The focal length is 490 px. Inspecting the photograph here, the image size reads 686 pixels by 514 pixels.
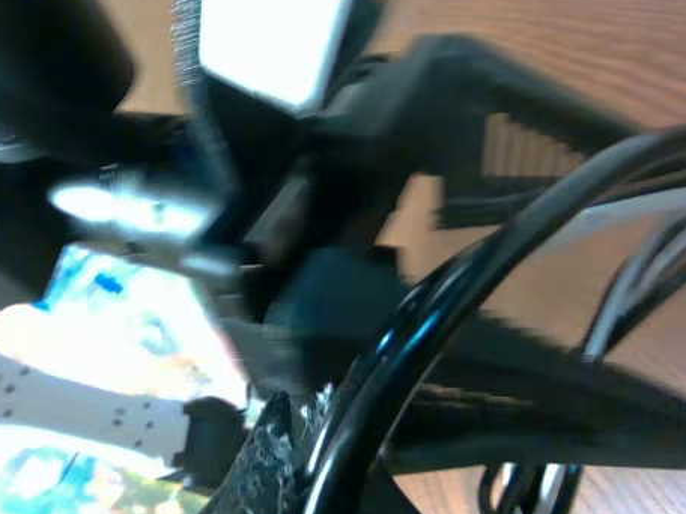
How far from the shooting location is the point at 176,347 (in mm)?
1095

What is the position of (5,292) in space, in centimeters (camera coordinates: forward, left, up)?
(16.0, 11.8, -1.2)

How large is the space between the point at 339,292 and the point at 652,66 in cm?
34.5

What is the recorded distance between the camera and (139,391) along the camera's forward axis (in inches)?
43.08

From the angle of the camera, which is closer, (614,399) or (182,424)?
(614,399)

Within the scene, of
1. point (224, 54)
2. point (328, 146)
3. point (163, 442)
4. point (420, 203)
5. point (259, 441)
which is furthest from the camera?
point (420, 203)

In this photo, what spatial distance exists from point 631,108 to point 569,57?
9.1cm

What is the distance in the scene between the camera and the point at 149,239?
0.141 metres

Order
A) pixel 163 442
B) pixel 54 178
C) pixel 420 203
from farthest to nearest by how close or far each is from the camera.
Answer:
pixel 420 203 > pixel 163 442 > pixel 54 178

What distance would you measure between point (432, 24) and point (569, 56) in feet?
0.941

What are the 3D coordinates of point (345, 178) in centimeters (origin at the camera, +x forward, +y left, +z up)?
(12.4, 0.0, 2.0)

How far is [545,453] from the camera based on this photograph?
0.101 m

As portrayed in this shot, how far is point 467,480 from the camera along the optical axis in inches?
14.06

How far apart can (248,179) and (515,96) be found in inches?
3.25

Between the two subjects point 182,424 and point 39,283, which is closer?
point 39,283

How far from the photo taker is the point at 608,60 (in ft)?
1.220

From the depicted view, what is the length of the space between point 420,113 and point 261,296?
76mm

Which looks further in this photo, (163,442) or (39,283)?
(163,442)

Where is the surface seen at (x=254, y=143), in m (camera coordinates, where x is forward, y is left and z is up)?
(0.110, 0.020, 0.026)

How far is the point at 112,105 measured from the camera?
13.7 centimetres

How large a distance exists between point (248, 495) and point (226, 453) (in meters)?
0.442

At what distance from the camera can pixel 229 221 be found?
0.346 feet

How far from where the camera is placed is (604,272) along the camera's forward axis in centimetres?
31.9
